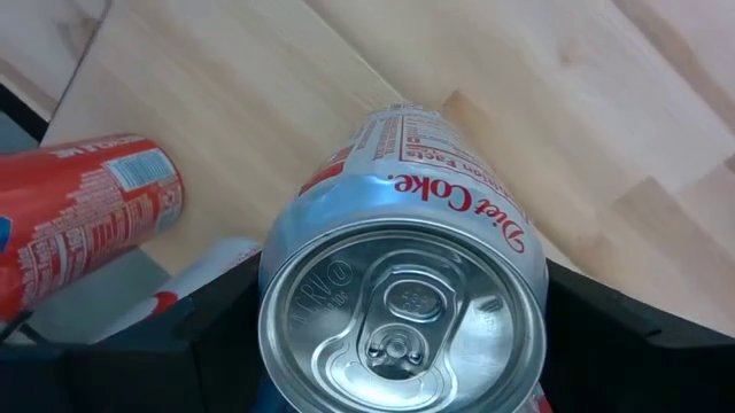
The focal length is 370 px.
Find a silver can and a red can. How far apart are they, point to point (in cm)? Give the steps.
Silver can: pixel (404, 280), depth: about 7.3 cm
Red can: pixel (93, 191), depth: about 17.2 cm
Gap across the image: about 13.5 cm
Depth gap = 17.2 - 7.3 = 9.9 cm
Distance = sqrt(gap across the image^2 + depth gap^2) = sqrt(13.5^2 + 9.9^2) = 16.7 cm
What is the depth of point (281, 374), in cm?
7.6
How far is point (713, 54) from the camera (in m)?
0.204
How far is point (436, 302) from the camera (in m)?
0.074
